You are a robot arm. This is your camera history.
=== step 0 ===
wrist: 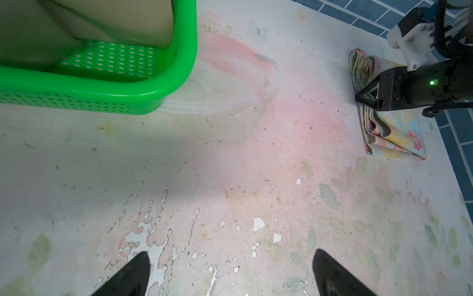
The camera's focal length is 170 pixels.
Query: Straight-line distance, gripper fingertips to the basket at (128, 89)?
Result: 13.4 cm
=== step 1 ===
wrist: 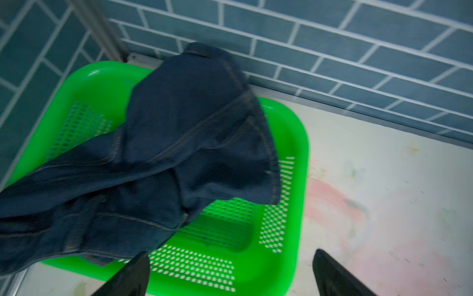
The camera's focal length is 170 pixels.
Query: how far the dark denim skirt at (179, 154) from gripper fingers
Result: 17.5 cm
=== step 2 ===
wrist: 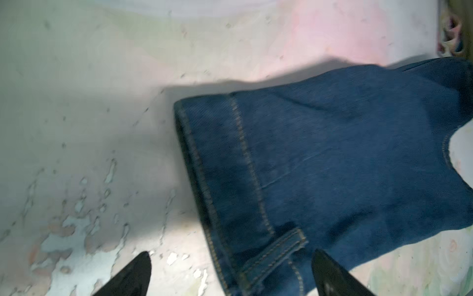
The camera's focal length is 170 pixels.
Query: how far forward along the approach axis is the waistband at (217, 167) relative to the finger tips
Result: 5.0 cm
